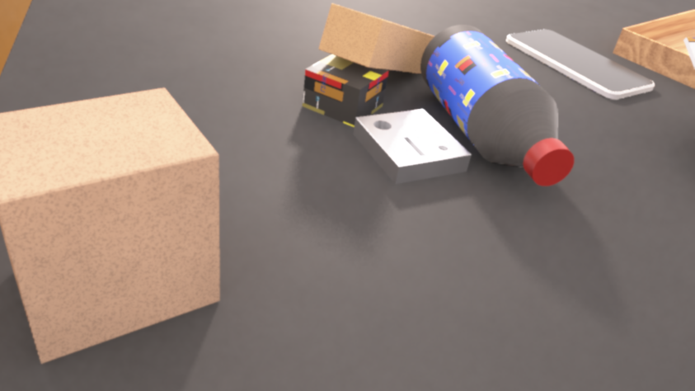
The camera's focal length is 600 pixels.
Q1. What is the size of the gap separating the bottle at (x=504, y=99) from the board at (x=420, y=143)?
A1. 0.3 inches

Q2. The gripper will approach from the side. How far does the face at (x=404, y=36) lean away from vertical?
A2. 0 deg

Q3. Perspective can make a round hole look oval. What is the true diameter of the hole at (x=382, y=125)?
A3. 0.6 inches

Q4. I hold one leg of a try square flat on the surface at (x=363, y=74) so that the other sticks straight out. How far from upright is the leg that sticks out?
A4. 0 deg

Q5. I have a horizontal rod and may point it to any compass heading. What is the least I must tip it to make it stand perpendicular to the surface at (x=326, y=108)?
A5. 0 deg

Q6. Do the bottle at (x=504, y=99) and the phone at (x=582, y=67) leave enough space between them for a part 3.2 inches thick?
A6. yes

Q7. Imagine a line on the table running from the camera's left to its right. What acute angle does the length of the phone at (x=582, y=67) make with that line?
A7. 58 deg

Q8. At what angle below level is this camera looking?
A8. 36 deg

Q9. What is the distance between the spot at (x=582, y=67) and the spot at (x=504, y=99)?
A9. 9.7 inches

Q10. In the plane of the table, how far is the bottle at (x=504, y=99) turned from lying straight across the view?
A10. 75 deg

